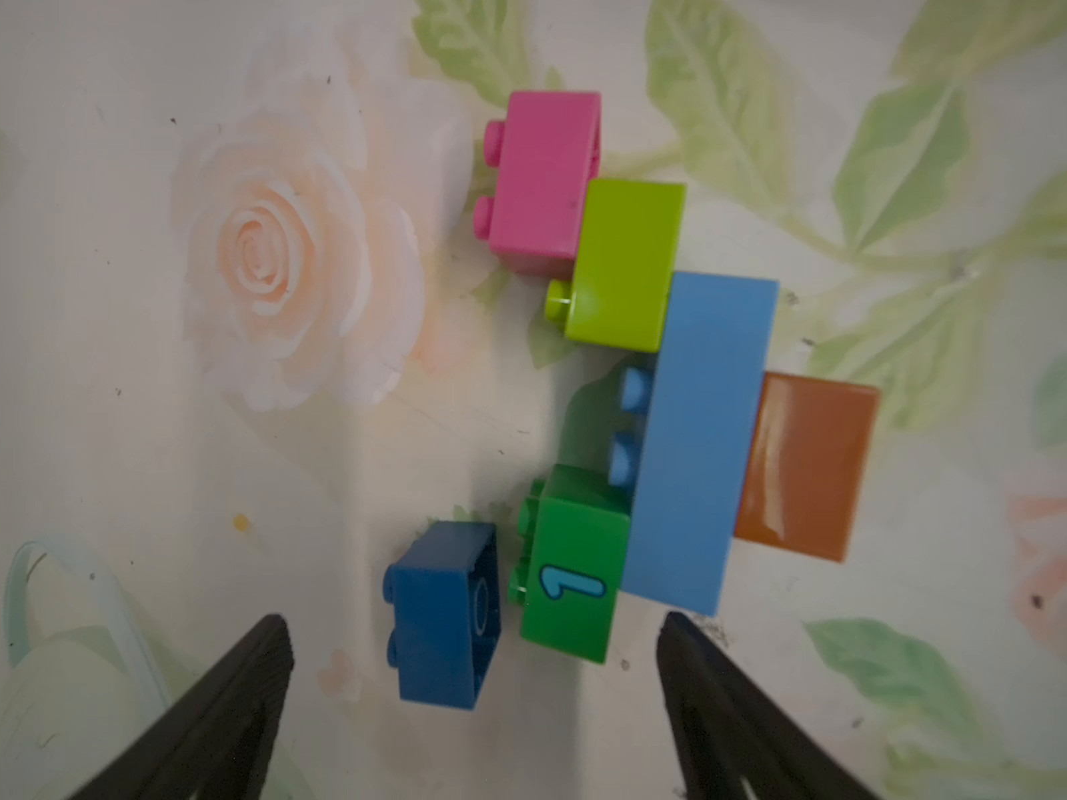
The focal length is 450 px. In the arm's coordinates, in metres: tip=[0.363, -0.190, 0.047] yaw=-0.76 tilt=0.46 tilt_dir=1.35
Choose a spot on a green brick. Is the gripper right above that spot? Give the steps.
Green brick: at (574, 515)
Where the gripper would land: (514, 554)
Offset right in the image ≈ 0.019 m
Offset up in the image ≈ 0.022 m
Image right, in the arm's axes = (cos(yaw), sin(yaw)) = (cos(-0.76), sin(-0.76)) = (0.725, -0.689)
Image up, in the arm's axes = (-sin(yaw), cos(yaw)) = (0.689, 0.725)
Move = offset right · image right + offset up · image up = 0.019 · (0.725, -0.689) + 0.022 · (0.689, 0.725) = (0.029, 0.003) m
Target = tip + move = (0.363, -0.190) + (0.029, 0.003) = (0.392, -0.187) m
Length of the move = √(0.029² + 0.003²) = 0.029 m
Lined up (within 0.02 m)? 0.029 ≥ 0.02, so no
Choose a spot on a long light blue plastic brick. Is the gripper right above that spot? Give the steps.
Long light blue plastic brick: at (707, 381)
Where the gripper would land: (514, 554)
Offset right in the image ≈ 0.046 m
Offset up in the image ≈ 0.052 m
Image right, in the arm's axes = (cos(yaw), sin(yaw)) = (cos(-0.76), sin(-0.76)) = (0.725, -0.689)
Image up, in the arm's axes = (-sin(yaw), cos(yaw)) = (0.689, 0.725)
Move = offset right · image right + offset up · image up = 0.046 · (0.725, -0.689) + 0.052 · (0.689, 0.725) = (0.069, 0.006) m
Target = tip + move = (0.363, -0.190) + (0.069, 0.006) = (0.432, -0.184) m
Length of the move = √(0.069² + 0.006²) = 0.069 m
Lined up (within 0.02 m)? 0.069 ≥ 0.02, so no
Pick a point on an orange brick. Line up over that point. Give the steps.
Orange brick: at (809, 448)
Where the gripper would land: (514, 554)
Offset right in the image ≈ 0.065 m
Offset up in the image ≈ 0.039 m
Image right, in the arm's axes = (cos(yaw), sin(yaw)) = (cos(-0.76), sin(-0.76)) = (0.725, -0.689)
Image up, in the arm's axes = (-sin(yaw), cos(yaw)) = (0.689, 0.725)
Move = offset right · image right + offset up · image up = 0.065 · (0.725, -0.689) + 0.039 · (0.689, 0.725) = (0.074, -0.017) m
Target = tip + move = (0.363, -0.190) + (0.074, -0.017) = (0.437, -0.207) m
Length of the move = √(0.074² + (-0.017)²) = 0.076 m
Lined up before moving (within 0.02 m)? 0.076 ≥ 0.02, so no
